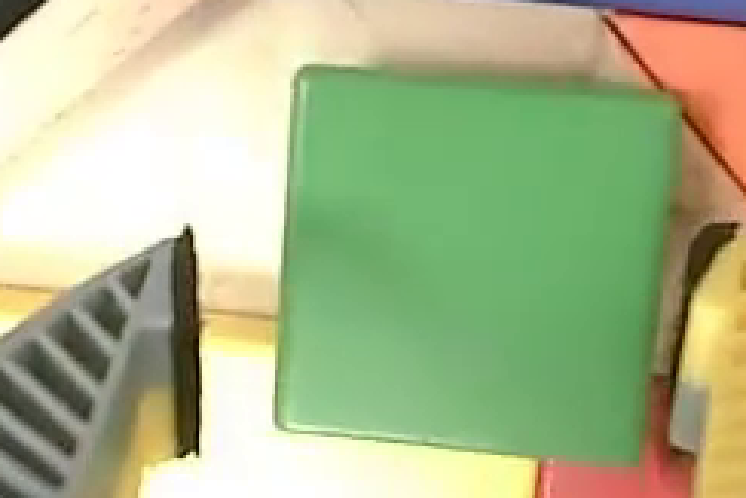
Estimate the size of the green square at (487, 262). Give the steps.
Physical size ≈ 3.5 cm
Edges: (283, 241), (663, 281)
Apparent size = sqrt((663 - 283)^2 + (281 - 241)^2) = 382 px
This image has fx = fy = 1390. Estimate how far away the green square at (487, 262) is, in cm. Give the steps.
Depth = focal length * physical size / apparent size = 1390 * 3.5 / 382 = 12.7 cm
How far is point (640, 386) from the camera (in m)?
0.129
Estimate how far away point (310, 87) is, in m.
0.128
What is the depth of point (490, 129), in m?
0.127
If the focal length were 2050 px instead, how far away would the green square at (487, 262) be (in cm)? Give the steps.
Depth = focal length * physical size / apparent size = 2050 * 3.5 / 382 = 18.8 cm
